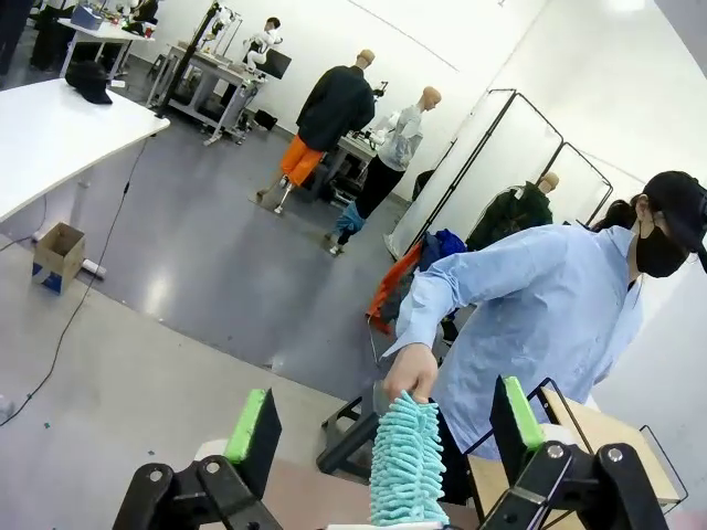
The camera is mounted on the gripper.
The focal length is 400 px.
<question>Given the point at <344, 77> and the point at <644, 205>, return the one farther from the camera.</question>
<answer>point at <344, 77></answer>
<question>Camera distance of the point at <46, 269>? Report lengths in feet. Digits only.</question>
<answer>4.8</answer>
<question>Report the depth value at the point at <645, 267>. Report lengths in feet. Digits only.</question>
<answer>2.2</answer>
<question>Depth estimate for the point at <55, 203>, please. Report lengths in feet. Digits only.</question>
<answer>6.6</answer>
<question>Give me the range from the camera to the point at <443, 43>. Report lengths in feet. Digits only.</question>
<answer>17.6</answer>
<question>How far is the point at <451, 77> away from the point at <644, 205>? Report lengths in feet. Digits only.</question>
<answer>19.1</answer>
